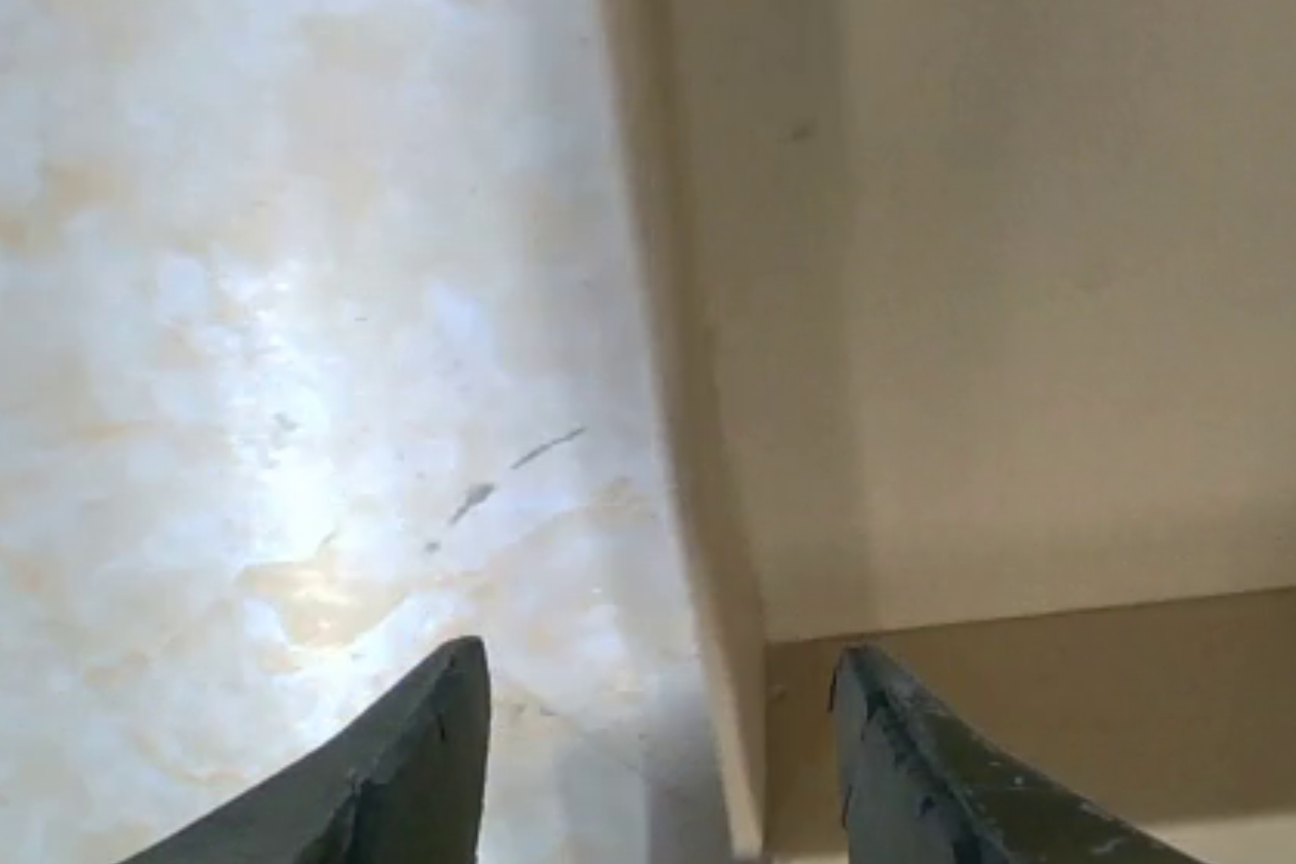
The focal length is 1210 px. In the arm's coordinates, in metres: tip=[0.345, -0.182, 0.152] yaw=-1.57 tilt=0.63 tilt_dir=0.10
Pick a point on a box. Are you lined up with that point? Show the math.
Box: at (1134, 162)
Spot straight below the gripper: (721, 482)
Offset right in the image: about 0.087 m
Offset up in the image: about 0.066 m
Image right, in the arm's axes = (cos(yaw), sin(yaw)) = (cos(-1.57), sin(-1.57)) = (0.001, -1.000)
Image up, in the arm's axes = (-sin(yaw), cos(yaw)) = (1.000, 0.001)
Move = offset right * image right + offset up * image up = 0.087 * (0.001, -1.000) + 0.066 * (1.000, 0.001) = (0.066, -0.087) m
New position = tip + move = (0.345, -0.182) + (0.066, -0.087) = (0.411, -0.269) m
Distance to move = sqrt(0.066^2 + (-0.087)^2) = 0.109 m
Lined up (within 0.02 m)? 0.109 >= 0.02, so no
